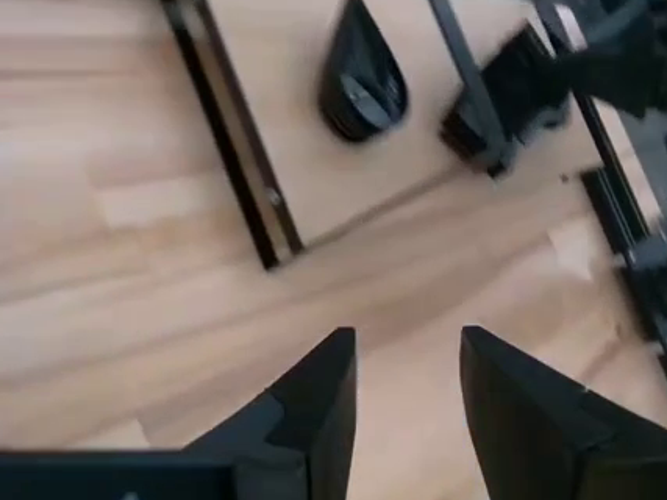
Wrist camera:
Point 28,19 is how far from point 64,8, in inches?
0.9 inches
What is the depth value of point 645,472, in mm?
46 millimeters
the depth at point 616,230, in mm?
570 millimeters
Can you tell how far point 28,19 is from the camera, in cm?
28.7 centimeters
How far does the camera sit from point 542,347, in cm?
44.5 centimeters
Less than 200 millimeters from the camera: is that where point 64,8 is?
No
